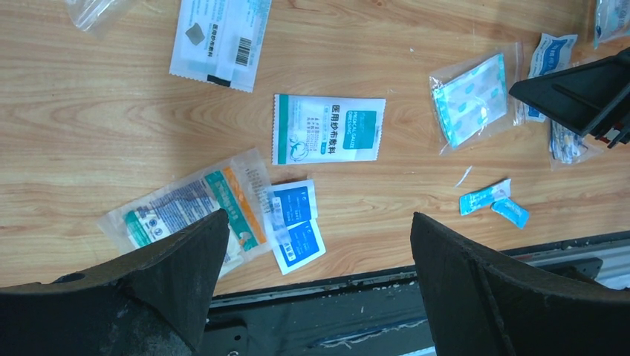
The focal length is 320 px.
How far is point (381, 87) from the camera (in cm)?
29.3
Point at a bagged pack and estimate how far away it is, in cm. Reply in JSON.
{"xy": [478, 111], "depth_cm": 31.5}
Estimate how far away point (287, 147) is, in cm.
27.7
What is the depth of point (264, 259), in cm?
30.8
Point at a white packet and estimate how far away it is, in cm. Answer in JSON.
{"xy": [327, 127], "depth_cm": 28.2}
